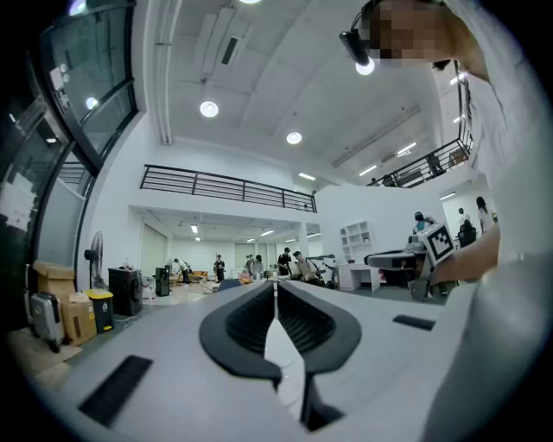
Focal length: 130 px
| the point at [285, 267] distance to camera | 399.4 cm |
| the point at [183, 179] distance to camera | 326.2 cm |
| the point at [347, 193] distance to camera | 417.6 cm |
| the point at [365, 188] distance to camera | 366.9 cm |
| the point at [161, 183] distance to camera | 289.7 cm |
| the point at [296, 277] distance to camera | 345.1 cm |
